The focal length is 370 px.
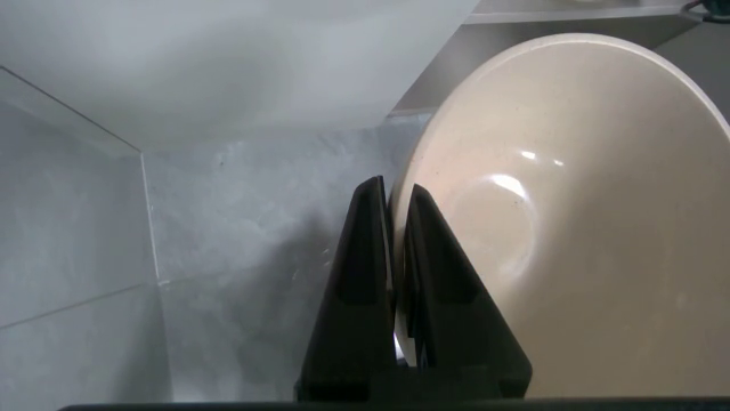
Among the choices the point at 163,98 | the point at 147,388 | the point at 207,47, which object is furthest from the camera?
the point at 147,388

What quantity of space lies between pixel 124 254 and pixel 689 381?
0.630 m

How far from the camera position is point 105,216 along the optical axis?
50.6 centimetres

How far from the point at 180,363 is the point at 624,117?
2.427ft

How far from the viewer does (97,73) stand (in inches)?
12.53

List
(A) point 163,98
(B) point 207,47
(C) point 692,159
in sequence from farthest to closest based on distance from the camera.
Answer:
(A) point 163,98 > (B) point 207,47 > (C) point 692,159

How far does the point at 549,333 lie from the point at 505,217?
5.2 cm

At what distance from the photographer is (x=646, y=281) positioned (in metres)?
0.150

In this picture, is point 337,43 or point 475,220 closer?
point 475,220

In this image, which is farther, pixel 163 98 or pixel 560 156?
pixel 163 98

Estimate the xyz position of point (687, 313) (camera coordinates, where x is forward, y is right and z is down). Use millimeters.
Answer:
(138, 122, 39)

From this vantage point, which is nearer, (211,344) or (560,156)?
(560,156)

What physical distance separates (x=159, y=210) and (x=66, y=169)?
0.237 metres

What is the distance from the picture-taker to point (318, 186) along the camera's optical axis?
0.726 m

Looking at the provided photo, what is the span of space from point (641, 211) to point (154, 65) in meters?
0.362

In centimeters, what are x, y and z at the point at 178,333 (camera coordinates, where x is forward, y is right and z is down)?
(66.3, -33.0, 22.2)

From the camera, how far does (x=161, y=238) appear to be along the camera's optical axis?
66.0cm

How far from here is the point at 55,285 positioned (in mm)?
383

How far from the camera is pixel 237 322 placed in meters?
0.687

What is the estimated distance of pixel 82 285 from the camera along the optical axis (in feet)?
1.417

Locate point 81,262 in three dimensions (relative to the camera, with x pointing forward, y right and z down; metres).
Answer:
(0.435, -0.331, 0.062)

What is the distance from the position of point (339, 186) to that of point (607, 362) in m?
0.617

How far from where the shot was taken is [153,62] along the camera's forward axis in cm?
31.6
